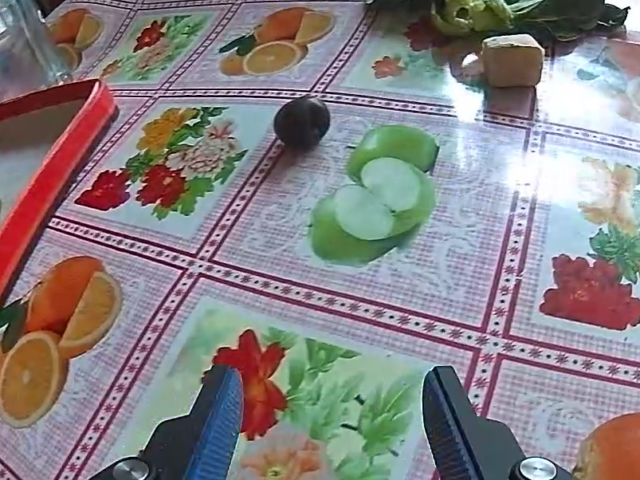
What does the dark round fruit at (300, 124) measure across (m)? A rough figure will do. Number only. 0.03
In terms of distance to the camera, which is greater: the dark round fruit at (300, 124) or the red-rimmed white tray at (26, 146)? red-rimmed white tray
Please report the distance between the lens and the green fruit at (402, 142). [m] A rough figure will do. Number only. 0.23
